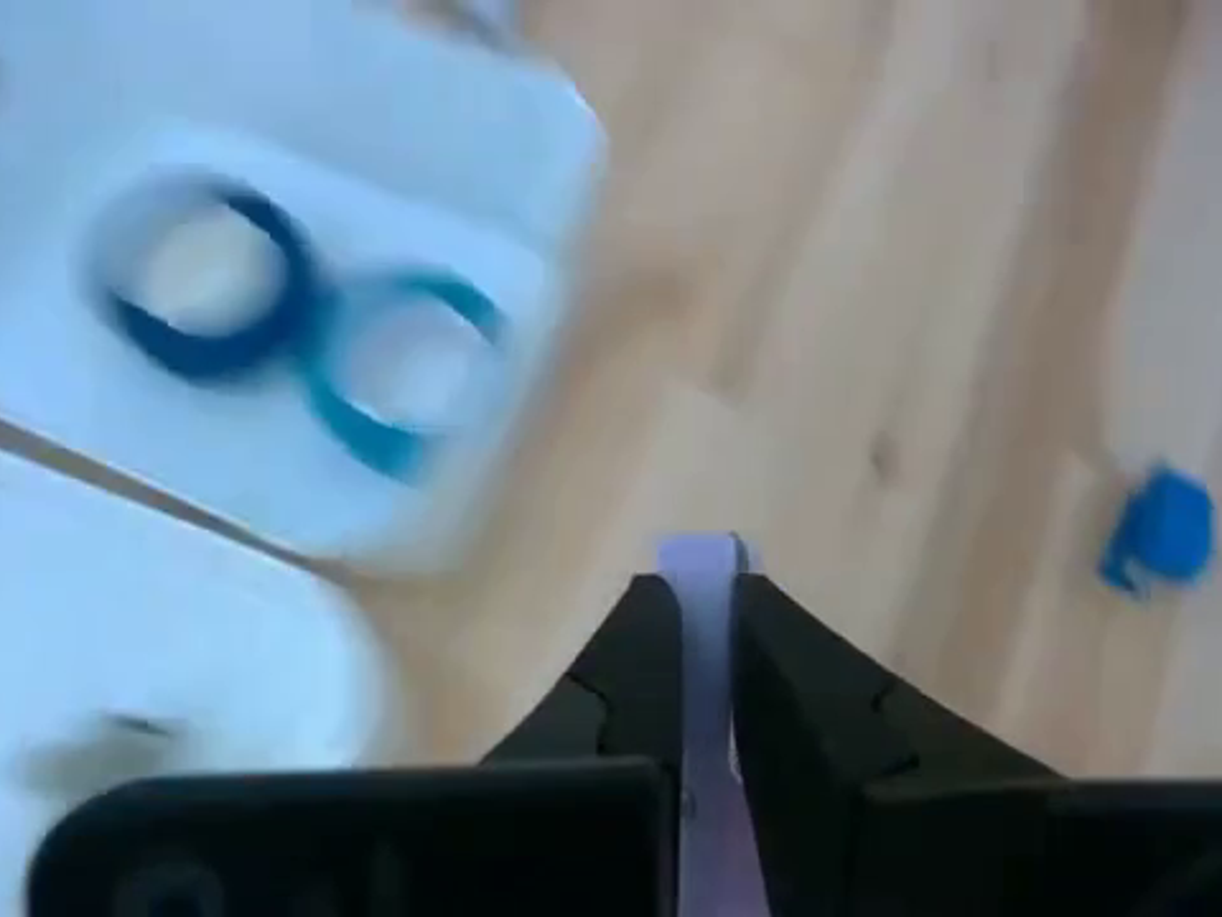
Would the small pale pink staple remover at x=698, y=607 need a longer hook than the small blue stapler at x=1159, y=531 to pull it in to the camera?
Answer: no
When adding a border on one side to centre the small blue stapler at x=1159, y=531, which side is left without a border, right or left?
Answer: left
Which would survive longer if the image were gradually cropped from the left: the small pale pink staple remover at x=698, y=607 or the small blue stapler at x=1159, y=531?
Answer: the small blue stapler
